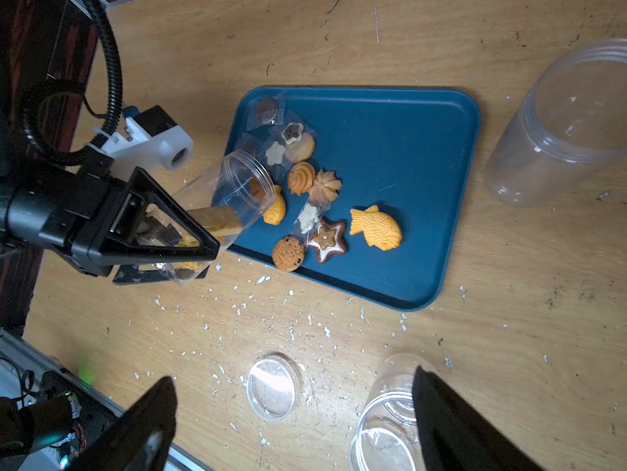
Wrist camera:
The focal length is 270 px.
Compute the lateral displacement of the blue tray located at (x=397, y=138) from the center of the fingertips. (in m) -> right by 0.116 m
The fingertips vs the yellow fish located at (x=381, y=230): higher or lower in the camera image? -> lower
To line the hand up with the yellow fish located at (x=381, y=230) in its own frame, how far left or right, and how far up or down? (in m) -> right by 0.091 m, down by 0.031 m
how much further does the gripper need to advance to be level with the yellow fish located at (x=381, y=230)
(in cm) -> approx. 19.1 cm
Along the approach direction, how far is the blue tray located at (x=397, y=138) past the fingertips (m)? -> approx. 0.256 m
